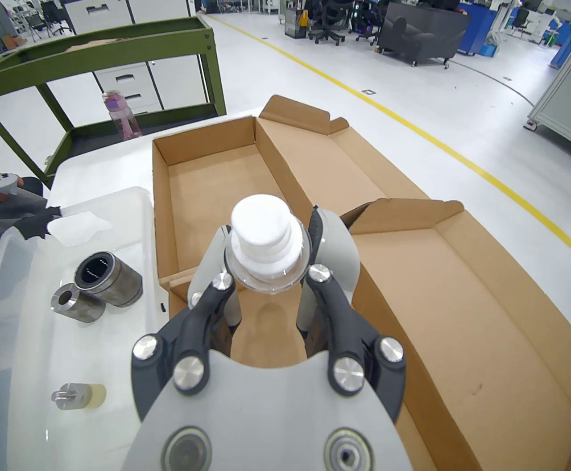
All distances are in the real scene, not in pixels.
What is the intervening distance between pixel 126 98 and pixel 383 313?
2136mm

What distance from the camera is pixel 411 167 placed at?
1393 mm

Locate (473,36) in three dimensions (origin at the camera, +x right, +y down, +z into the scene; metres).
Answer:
(3.129, -3.023, 2.952)

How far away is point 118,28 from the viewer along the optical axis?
69.3 cm

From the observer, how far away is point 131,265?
328 millimetres

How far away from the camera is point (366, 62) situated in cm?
276.6

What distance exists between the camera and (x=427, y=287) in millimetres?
247

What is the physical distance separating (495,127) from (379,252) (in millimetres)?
2611

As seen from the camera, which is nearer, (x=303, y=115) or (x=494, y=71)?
(x=303, y=115)

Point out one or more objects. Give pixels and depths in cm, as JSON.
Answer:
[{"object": "dull bushing", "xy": [76, 302], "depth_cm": 24.6}, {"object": "small pin", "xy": [79, 396], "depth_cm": 19.7}, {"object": "cylindrical bearing", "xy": [109, 278], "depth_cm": 24.3}]

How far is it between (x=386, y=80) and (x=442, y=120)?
0.956m

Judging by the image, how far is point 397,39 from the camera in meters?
2.688

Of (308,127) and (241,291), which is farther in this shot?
(308,127)

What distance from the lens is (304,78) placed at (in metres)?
2.378

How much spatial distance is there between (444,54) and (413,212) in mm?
4082

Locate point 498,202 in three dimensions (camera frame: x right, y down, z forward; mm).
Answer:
(1358, -146, 1208)

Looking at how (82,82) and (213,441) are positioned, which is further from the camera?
(82,82)

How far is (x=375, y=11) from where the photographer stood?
10.275 ft
